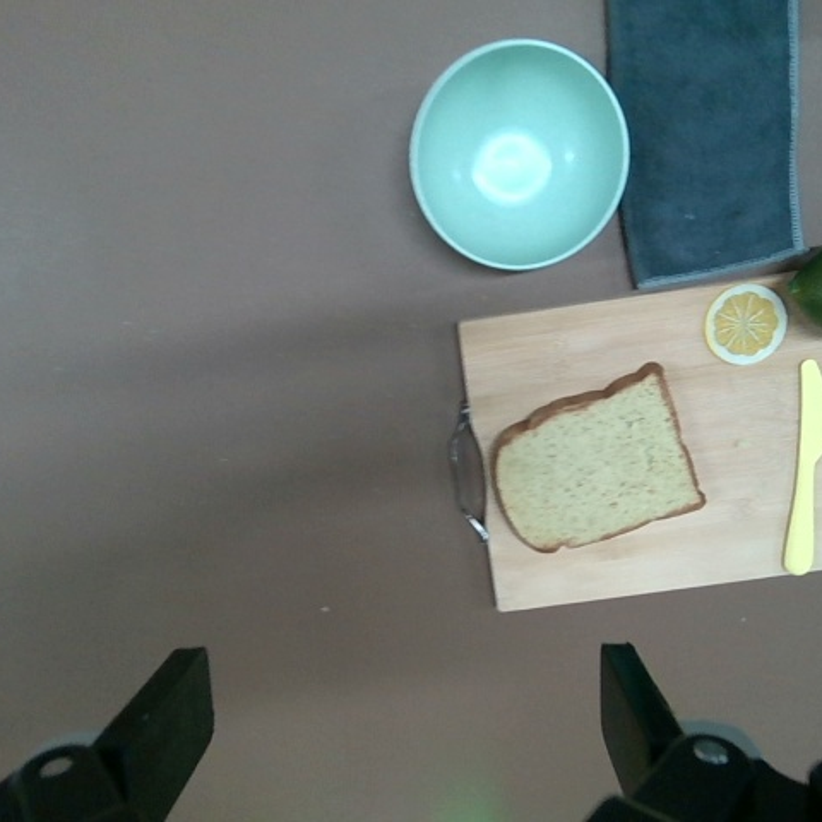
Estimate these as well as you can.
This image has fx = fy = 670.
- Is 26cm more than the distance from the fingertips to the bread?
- Nope.
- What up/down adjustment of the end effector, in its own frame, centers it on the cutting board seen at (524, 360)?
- 6.1cm up.
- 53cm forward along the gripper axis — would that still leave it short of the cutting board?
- Nope.
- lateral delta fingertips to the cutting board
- 6.7cm to the right.
